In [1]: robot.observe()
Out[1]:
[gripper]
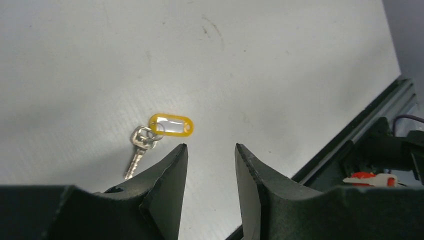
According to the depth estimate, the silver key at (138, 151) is 21.7 cm from the camera.
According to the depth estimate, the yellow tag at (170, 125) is 23.4 cm from the camera.
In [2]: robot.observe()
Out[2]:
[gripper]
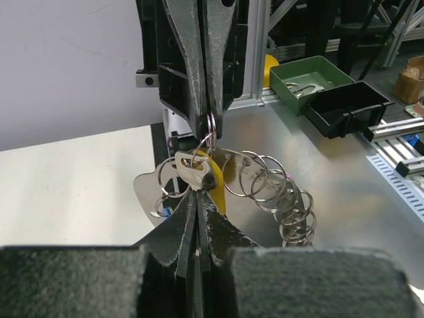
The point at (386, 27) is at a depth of 168.5 cm.
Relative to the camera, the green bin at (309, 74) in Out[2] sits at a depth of 96.2 cm.
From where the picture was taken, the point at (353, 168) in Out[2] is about 67.7 cm away.
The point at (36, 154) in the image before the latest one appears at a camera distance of 17.8 cm.
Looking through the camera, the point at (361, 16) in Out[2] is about 169.4 cm away.
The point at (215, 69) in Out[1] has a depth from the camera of 26.6 cm.
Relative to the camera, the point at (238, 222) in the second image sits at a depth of 58.1 cm.
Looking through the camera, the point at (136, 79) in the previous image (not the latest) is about 22.0 cm away.
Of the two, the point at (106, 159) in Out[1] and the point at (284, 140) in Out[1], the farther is the point at (284, 140) in Out[1].
